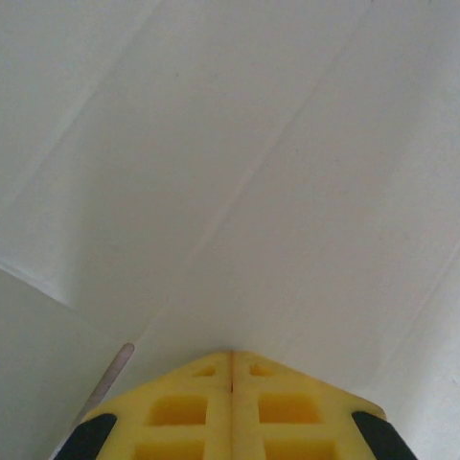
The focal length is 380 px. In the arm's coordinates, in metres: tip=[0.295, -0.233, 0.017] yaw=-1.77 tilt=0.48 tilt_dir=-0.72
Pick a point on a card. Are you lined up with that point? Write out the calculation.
Card: pixel (263, 173)
Going straight down, the gripper lands at: (231, 373)
Gap right in the image ~ 0.007 m
Gap up in the image ~ 0.049 m
Image right, in the arm's axes = (cos(yaw), sin(yaw)) = (cos(-1.77), sin(-1.77)) = (-0.198, -0.980)
Image up, in the arm's axes = (-sin(yaw), cos(yaw)) = (0.980, -0.198)
Move = gap right * image right + gap up * image up = 0.007 * (-0.198, -0.980) + 0.049 * (0.980, -0.198) = (0.047, -0.017) m
New position = tip + move = (0.295, -0.233) + (0.047, -0.017) = (0.342, -0.250) m
Length of the move = sqrt(0.047**2 + (-0.017)**2) = 0.050 m
Lined up (within 0.02 m)? 0.050 >= 0.02, so no
